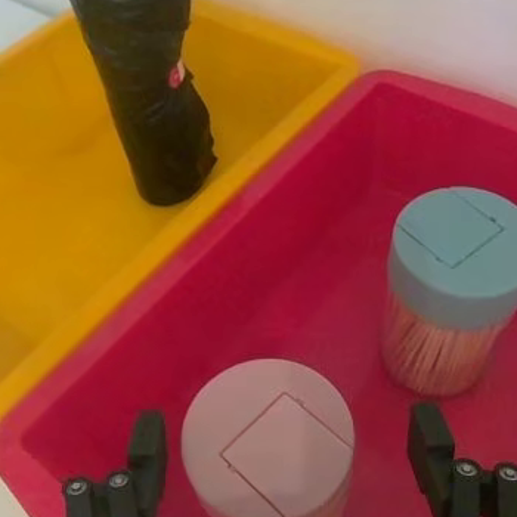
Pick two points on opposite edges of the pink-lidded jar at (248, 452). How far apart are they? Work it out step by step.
Actual size ~ 5.3 cm
Edge pixels: (182, 452), (353, 452)
Size in pixels = 353 - 182 = 171 px
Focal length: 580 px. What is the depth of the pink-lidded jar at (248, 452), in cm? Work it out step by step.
Distance from the camera = focal length * actual size / size in pixels = 580 * 5.3 / 171 = 18.0 cm
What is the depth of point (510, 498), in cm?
14.1
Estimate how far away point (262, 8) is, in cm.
35.9
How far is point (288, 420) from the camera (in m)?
0.184
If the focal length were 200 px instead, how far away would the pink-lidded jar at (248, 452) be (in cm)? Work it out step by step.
Distance from the camera = focal length * actual size / size in pixels = 200 * 5.3 / 171 = 6.2 cm
